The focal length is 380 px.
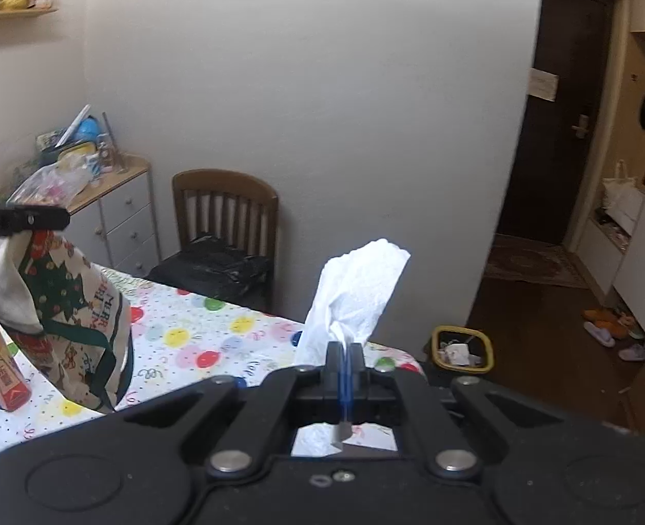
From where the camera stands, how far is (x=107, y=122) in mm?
1183

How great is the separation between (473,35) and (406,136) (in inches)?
15.21

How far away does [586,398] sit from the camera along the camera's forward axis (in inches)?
54.19

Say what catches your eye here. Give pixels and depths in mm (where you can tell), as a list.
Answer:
- white paper towel (354, 297): 164 mm
- Christmas-print cloth bag (66, 317)
- balloon-print table (190, 348): 584 mm

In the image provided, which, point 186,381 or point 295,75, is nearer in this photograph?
point 186,381

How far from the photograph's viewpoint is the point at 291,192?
4.175 ft

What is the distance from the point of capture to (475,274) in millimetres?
1283

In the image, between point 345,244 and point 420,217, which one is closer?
point 420,217

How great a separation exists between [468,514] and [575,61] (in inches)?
118.72

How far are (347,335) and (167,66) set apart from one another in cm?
132.5

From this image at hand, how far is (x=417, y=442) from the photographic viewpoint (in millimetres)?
62

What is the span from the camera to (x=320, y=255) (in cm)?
136.5

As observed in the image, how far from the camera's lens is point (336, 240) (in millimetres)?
1325

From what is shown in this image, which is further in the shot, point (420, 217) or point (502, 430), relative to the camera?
point (420, 217)

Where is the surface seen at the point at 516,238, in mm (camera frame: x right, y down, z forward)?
(1518, -188, 2727)

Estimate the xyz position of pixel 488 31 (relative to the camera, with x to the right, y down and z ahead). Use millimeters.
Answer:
(475, -680, 895)

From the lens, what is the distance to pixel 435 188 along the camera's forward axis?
1169 mm

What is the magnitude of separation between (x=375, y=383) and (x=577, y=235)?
3.076m
